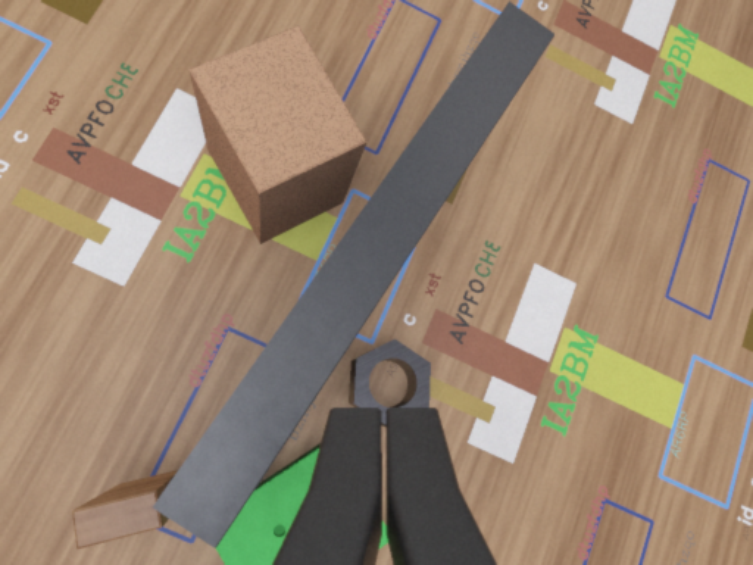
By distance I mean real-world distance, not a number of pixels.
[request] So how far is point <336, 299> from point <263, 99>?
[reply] 11cm
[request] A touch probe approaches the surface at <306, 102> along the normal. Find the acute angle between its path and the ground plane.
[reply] 90 deg
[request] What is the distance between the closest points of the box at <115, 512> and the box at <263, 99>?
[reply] 12cm
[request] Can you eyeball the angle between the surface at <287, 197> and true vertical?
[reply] 0 deg
